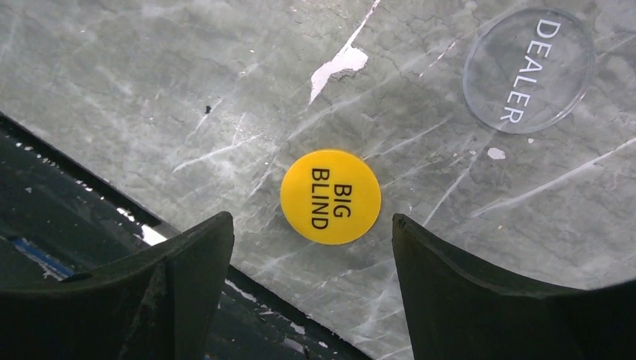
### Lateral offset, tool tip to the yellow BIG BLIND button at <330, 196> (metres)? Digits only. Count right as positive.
+0.009

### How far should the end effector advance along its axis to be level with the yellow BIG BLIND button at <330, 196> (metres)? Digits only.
0.015

